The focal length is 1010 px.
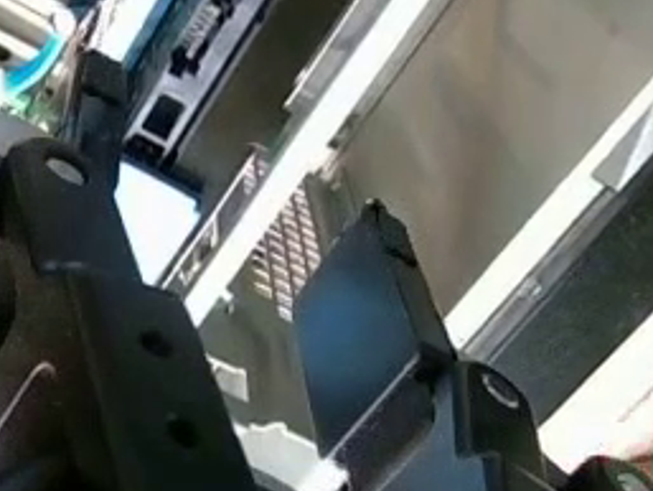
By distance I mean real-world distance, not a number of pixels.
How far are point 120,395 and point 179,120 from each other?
10.6 centimetres

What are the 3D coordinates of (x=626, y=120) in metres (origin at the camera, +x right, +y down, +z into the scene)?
(0.049, -0.021, 0.176)

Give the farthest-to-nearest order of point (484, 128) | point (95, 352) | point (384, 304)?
point (484, 128)
point (384, 304)
point (95, 352)

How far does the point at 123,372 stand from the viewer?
84 millimetres

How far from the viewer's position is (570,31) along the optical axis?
0.802ft

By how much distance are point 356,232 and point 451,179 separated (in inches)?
4.75

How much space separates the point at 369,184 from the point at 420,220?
45 millimetres

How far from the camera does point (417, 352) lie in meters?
0.13

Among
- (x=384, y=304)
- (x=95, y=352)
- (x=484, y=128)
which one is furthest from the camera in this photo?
(x=484, y=128)

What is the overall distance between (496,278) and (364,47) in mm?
48

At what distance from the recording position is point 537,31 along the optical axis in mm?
261

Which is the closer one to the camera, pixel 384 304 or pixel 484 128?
pixel 384 304

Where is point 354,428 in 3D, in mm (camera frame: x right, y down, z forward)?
(3, 23, 129)

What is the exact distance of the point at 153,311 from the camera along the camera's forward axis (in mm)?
94

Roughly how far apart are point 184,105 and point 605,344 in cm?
8.7

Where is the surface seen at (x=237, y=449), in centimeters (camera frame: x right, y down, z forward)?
(-0.7, 1.7, 8.3)

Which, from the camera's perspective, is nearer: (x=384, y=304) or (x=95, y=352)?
(x=95, y=352)

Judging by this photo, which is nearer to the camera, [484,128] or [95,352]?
[95,352]

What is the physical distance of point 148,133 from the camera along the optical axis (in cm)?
18.0

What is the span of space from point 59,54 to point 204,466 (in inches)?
7.87

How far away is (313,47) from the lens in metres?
0.18

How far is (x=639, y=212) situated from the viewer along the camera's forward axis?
17.7 cm

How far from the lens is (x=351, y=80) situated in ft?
0.59
